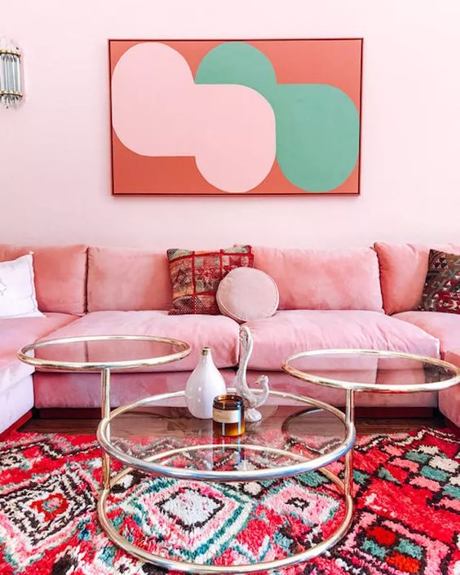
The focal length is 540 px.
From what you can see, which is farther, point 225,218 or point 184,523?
point 225,218

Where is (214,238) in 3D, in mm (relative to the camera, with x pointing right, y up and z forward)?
(-94, 305, 3359)

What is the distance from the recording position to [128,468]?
1.73 meters

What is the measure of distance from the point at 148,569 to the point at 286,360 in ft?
2.41

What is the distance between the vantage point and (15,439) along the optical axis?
209cm

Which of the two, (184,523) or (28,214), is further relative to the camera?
(28,214)

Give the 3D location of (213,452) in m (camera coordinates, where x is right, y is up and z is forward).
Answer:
(-0.04, -0.39, 1.28)

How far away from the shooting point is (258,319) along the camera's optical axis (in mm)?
2658

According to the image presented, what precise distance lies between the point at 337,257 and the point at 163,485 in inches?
67.8

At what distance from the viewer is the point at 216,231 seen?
11.0 ft

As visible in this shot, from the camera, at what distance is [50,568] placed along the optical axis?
1.29 metres

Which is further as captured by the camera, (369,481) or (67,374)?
(67,374)

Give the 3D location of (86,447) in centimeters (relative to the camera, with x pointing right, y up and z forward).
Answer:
(-53, -60, 201)

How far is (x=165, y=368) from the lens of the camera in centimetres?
230

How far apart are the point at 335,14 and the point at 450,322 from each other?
6.44ft

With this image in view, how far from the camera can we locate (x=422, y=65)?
3264mm

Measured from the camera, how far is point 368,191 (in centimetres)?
333

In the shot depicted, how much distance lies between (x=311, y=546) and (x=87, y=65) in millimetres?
2950

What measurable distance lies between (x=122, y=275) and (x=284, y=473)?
203cm

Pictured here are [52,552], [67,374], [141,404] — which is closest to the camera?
[52,552]

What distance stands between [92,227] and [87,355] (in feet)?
5.68

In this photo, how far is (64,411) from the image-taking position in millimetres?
2357

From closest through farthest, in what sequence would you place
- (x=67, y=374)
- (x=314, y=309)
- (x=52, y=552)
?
(x=52, y=552)
(x=67, y=374)
(x=314, y=309)
